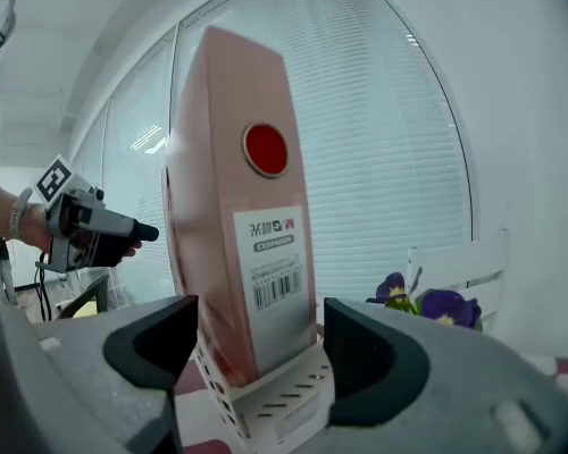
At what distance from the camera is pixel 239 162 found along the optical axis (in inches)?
2.62

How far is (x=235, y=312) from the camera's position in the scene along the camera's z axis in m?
0.069

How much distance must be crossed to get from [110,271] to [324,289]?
168.5 centimetres

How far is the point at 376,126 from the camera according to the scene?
0.425m

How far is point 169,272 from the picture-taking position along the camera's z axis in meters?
0.761

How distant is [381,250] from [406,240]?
0.250 feet

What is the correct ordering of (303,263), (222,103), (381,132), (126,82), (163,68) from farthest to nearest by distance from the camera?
(126,82), (163,68), (381,132), (303,263), (222,103)

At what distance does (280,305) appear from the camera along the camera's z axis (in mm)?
78

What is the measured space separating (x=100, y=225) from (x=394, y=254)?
61.5 cm

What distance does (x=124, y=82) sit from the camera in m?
0.768

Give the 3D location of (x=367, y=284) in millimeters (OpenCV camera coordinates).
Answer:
(248, 170, 483)

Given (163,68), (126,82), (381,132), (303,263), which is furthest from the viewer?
(126,82)

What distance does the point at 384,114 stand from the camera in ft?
1.349

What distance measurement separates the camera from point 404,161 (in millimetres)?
417

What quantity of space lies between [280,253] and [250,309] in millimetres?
28

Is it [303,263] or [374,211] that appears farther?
[374,211]

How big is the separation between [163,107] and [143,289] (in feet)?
3.726

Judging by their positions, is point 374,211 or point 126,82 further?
point 126,82

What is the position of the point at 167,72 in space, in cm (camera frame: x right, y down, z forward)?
(-64.4, -89.4, 61.9)

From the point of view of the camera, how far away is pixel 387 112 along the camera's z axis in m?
0.407

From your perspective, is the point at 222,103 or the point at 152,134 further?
the point at 152,134

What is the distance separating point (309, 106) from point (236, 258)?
0.571 meters

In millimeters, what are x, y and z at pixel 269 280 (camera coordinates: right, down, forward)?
(-6, 24, 75)
